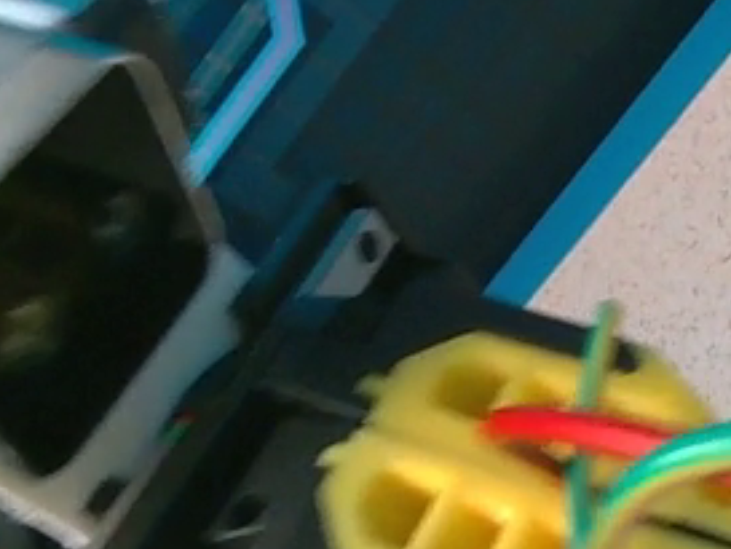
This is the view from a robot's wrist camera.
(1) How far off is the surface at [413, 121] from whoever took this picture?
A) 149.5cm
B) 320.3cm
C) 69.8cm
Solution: C
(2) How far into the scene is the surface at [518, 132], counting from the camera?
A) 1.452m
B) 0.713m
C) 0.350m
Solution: B
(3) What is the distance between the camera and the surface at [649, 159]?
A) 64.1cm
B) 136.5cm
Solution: A
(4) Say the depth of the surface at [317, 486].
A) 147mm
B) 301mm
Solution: A
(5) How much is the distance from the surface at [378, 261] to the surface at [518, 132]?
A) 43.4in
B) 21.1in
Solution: B
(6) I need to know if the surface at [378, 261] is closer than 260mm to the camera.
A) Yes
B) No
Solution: A
